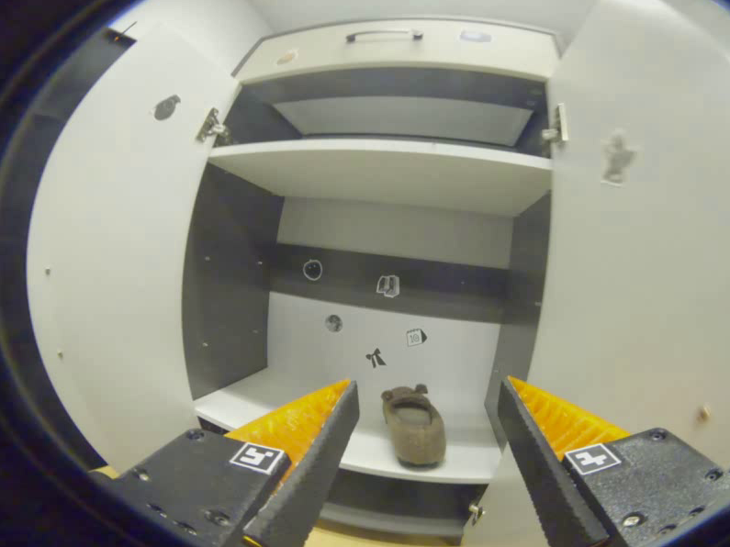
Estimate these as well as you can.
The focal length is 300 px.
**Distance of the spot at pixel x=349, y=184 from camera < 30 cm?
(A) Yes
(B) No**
B

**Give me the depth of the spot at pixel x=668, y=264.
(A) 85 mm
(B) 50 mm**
A

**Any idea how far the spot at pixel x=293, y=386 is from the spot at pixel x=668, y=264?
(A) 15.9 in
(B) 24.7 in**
B

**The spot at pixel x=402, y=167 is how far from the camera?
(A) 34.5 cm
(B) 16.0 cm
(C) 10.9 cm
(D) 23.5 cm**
A

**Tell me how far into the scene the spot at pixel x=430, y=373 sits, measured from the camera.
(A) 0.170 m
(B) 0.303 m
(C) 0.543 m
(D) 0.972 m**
C

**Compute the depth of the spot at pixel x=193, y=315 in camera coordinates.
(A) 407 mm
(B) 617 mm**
A

